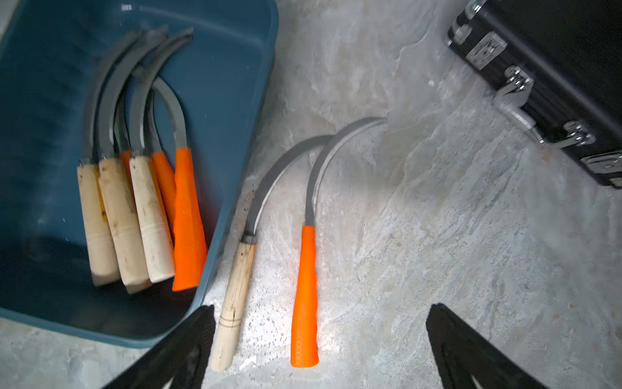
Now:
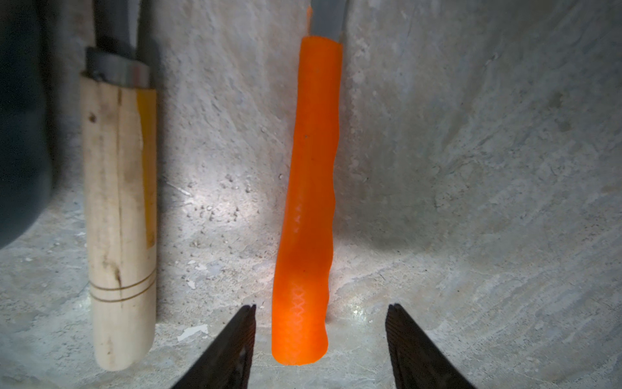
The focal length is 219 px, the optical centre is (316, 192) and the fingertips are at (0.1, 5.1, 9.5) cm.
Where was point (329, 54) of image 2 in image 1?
[311, 229]
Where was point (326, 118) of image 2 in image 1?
[310, 249]
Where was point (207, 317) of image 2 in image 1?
[257, 351]
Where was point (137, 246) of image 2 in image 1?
[242, 301]
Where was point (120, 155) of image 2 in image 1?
[246, 265]
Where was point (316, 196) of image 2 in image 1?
[308, 276]
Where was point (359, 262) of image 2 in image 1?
[330, 311]
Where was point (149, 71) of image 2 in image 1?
[256, 238]
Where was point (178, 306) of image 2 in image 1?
[244, 343]
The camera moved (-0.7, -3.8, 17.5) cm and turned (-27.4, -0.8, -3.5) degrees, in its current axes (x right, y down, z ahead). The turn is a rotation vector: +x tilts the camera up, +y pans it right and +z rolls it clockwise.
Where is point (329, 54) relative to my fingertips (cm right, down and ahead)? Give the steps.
Same point in image 1: (311, 229)
Lens distortion: small, but non-square pixels can throw off triangulation
Depth by eye ≈ 7.7 cm
Right of the camera ≈ 0.4 cm
Down from the camera ≈ -4.5 cm
From the fingertips = (right, down, depth) - fingertips = (0.4, -4.5, 7.7) - (0.1, 5.1, 9.5) = (0.3, -9.6, -1.8) cm
Between the fingers? no
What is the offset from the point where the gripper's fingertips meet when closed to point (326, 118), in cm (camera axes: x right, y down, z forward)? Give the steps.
Same point in image 1: (310, 249)
Lens distortion: small, but non-square pixels can throw off triangulation
Depth by eye ≈ 8.1 cm
Right of the camera = (x - centre x) · depth / focal length = (326 - 316) · 8.1 / 219 = 0.4 cm
Down from the camera = (y - centre y) · depth / focal length = (118 - 192) · 8.1 / 219 = -2.7 cm
From the fingertips = (right, down, depth) - fingertips = (0.4, -2.7, 8.1) - (0.1, 5.1, 9.5) = (0.3, -7.8, -1.4) cm
Between the fingers? no
